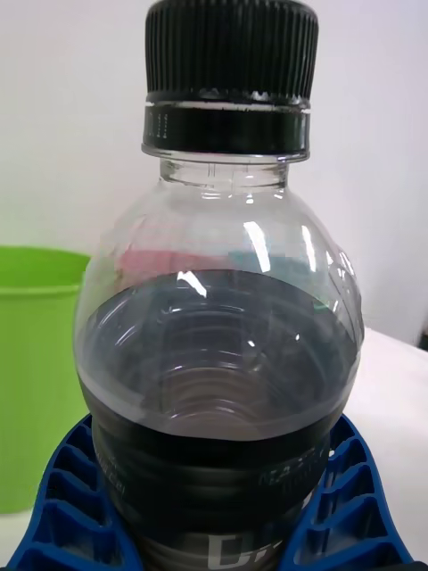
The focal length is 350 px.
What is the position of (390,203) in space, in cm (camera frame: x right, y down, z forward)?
(45.1, -21.2, 88.6)

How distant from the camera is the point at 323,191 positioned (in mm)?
713

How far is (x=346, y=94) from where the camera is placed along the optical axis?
25.78 inches

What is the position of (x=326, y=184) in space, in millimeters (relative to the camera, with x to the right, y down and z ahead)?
(233, -210, 712)

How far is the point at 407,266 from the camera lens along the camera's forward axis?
1084 millimetres

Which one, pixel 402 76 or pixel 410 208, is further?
pixel 410 208

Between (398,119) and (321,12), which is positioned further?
(398,119)

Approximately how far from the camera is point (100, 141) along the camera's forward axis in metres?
0.423

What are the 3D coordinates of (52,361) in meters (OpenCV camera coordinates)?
(-0.136, 0.063, 0.296)

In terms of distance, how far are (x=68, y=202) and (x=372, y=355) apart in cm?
72.7

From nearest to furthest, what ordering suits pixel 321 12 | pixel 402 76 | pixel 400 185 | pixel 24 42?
1. pixel 24 42
2. pixel 321 12
3. pixel 402 76
4. pixel 400 185

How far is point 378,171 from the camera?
806mm

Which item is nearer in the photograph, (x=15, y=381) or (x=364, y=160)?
(x=15, y=381)

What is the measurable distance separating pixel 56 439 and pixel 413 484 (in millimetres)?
430

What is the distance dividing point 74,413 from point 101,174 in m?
0.280

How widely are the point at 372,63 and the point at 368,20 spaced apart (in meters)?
0.071

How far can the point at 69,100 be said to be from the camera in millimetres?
390

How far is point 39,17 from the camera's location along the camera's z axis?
1.172ft

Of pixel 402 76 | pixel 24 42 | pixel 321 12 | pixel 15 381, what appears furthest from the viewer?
pixel 402 76

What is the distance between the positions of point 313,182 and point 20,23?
52.0 centimetres

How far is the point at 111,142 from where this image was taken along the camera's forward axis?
43.2 centimetres

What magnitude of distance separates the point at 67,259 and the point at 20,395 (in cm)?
17.1

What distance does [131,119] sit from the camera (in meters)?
0.438
